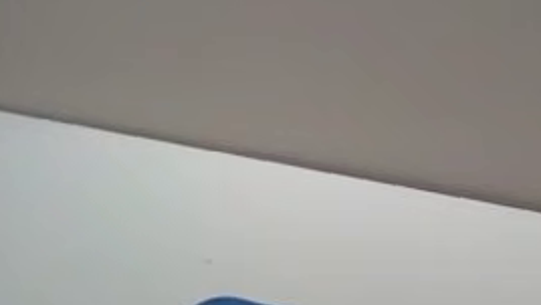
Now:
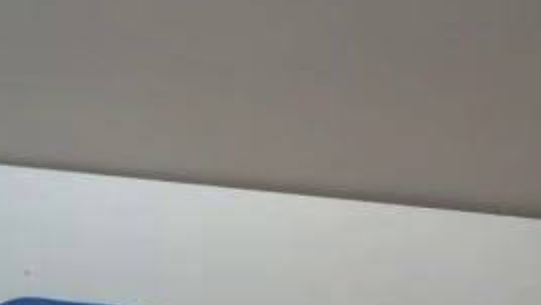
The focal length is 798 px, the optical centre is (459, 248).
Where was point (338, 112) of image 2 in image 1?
[533, 118]
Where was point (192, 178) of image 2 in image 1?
[371, 174]
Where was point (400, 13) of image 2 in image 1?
out of view
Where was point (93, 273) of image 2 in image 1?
[275, 267]
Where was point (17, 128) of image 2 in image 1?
[203, 110]
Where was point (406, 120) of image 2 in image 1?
out of view
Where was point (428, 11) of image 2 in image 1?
out of view
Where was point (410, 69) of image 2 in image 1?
out of view
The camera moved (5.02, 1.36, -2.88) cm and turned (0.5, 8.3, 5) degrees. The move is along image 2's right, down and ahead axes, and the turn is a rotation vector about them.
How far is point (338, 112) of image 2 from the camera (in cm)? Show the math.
Match in image 1: (533, 118)
Lens distortion: small
Without the rotation = (533, 118) rotated by (-0.5, -8.3, -5) degrees = (406, 124)
Shift in x = 406 - 338 = 68 px
Pixels from centre = 406 - 459 = -53 px
Depth = (focal length * move right - pixels from centre * move ahead) / shift = (798 * 5.02 - (-53) * (-2.88)) / 68 = (4005.96 - 152.64) / 68 = 3853.32 / 68 = 56.7 cm
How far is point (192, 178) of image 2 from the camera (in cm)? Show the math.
Match in image 1: (371, 174)
Lens distortion: small
Without the rotation = (371, 174) rotated by (-0.5, -8.3, -5) degrees = (245, 192)
Shift in x = 245 - 192 = 53 px
Pixels from centre = 245 - 459 = -214 px
Depth = (focal length * move right - pixels from centre * move ahead) / shift = (798 * 5.02 - (-214) * (-2.88)) / 53 = (4005.96 - 616.32) / 53 = 3389.64 / 53 = 64.0 cm
